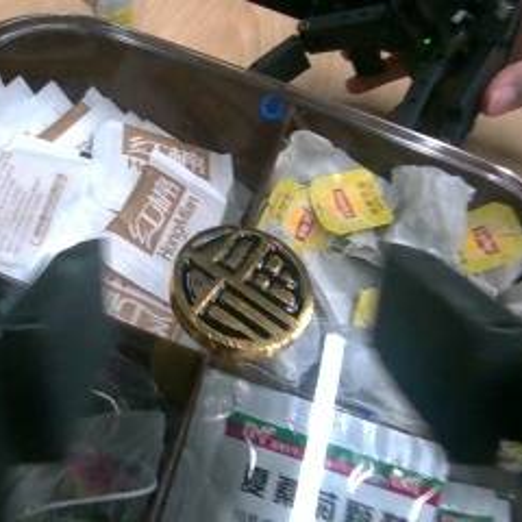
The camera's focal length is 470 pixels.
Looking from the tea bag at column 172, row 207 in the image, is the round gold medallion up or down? down
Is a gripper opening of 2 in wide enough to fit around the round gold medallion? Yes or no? Yes
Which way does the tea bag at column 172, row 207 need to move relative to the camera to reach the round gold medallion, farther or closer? closer
